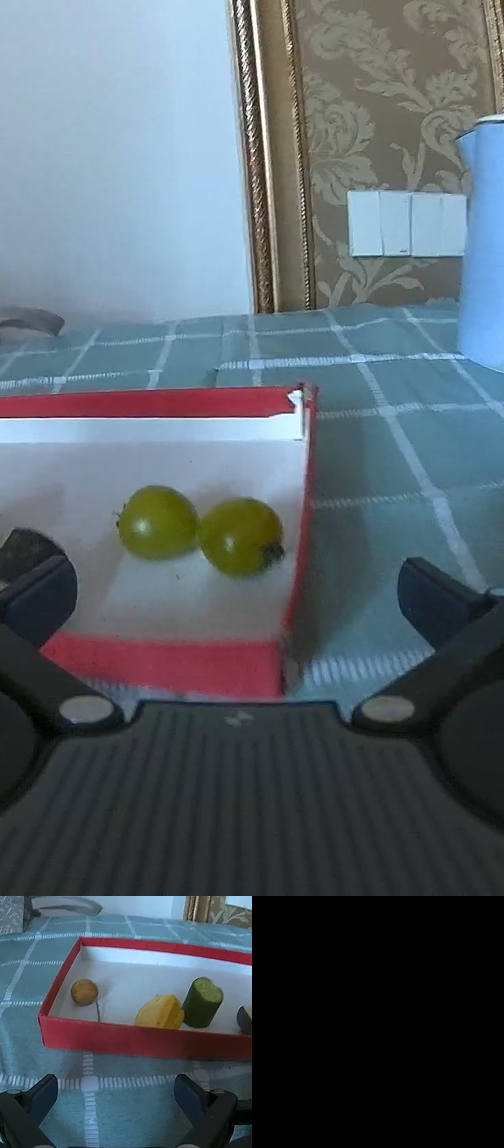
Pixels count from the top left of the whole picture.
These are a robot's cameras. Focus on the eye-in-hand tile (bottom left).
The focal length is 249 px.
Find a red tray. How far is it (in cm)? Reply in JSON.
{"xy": [185, 1044], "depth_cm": 18.7}
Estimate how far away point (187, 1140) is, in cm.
6.5
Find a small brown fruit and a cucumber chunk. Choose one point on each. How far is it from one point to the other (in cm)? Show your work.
Small brown fruit: at (84, 992), depth ≈ 23.9 cm
Cucumber chunk: at (204, 1003), depth ≈ 21.5 cm
Offset across the image ≈ 11.1 cm
Depth offset = 23.9 − 21.5 = 2.4 cm
Straight-line distance = √(offset across the image² + depth offset²) = √(11.1² + 2.4²) = 11.4 cm
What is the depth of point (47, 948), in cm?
37.4
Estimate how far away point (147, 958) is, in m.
0.336
